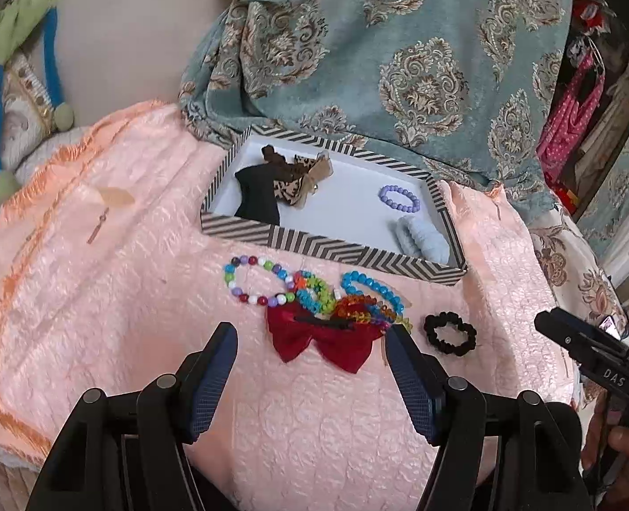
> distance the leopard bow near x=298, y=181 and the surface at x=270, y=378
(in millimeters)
254 mm
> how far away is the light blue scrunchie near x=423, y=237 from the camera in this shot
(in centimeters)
32.8 cm
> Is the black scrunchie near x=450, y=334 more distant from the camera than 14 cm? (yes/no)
yes
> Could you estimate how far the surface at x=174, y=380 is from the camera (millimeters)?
71 mm
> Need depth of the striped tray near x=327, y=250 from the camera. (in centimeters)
29.6 cm
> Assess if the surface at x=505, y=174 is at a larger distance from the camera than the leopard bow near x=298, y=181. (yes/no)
yes
